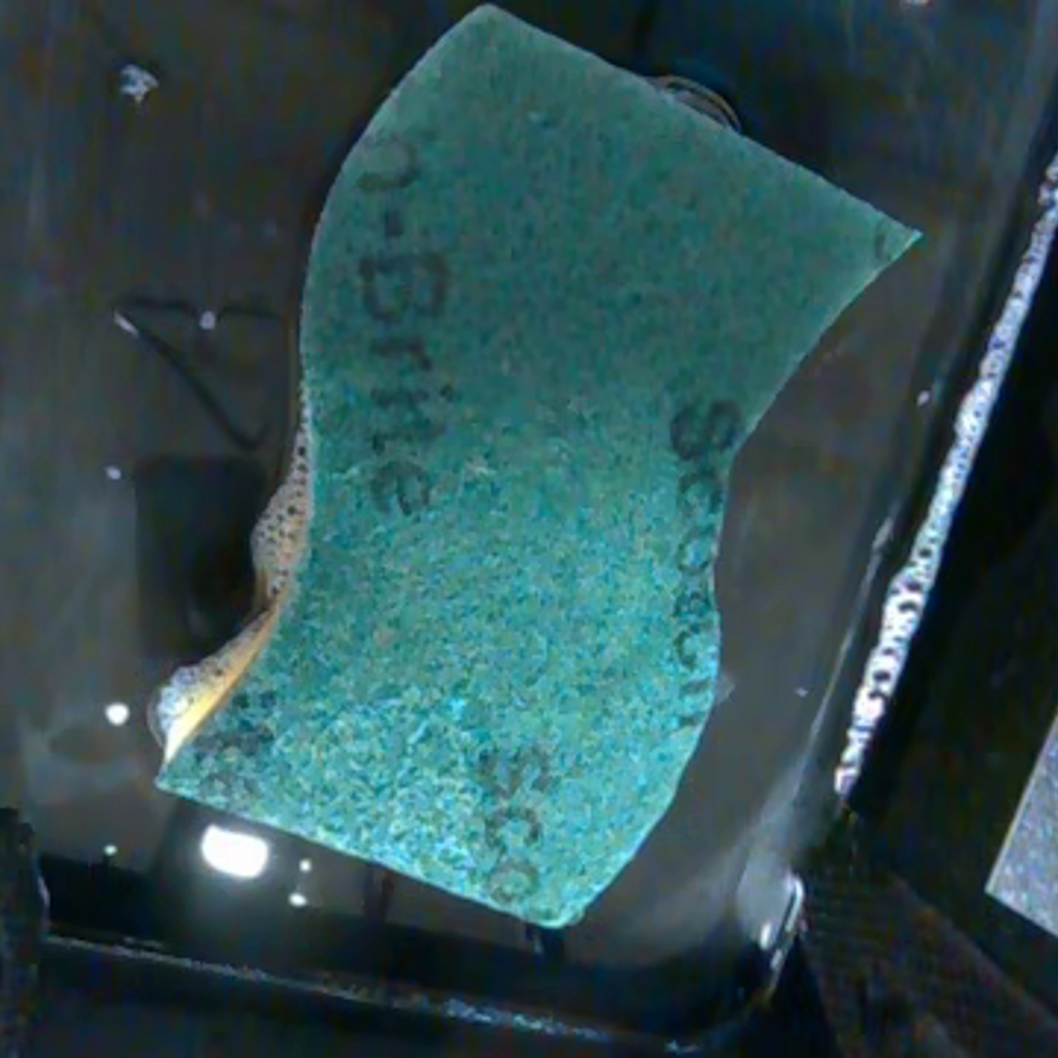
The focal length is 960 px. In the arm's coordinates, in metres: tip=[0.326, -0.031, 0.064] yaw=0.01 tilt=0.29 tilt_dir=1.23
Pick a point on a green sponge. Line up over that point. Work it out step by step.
Green sponge: at (583, 277)
Spot straight below the gripper: (388, 721)
Error right in the image ≈ 0.025 m
Error up in the image ≈ 0.061 m
Image right, in the arm's axes = (cos(yaw), sin(yaw)) = (cos(0.01), sin(0.01)) = (1.000, 0.010)
Image up, in the arm's axes = (-sin(yaw), cos(yaw)) = (-0.010, 1.000)
Move = error right × image right + error up × image up = 0.025 × (1.000, 0.010) + 0.061 × (-0.010, 1.000) = (0.024, 0.061) m
New position = tip + move = (0.326, -0.031) + (0.024, 0.061) = (0.350, 0.030) m
Length of the move = √(0.024² + 0.061²) = 0.066 m
Lined up to begin with (within 0.02 m)? 0.066 ≥ 0.02, so no
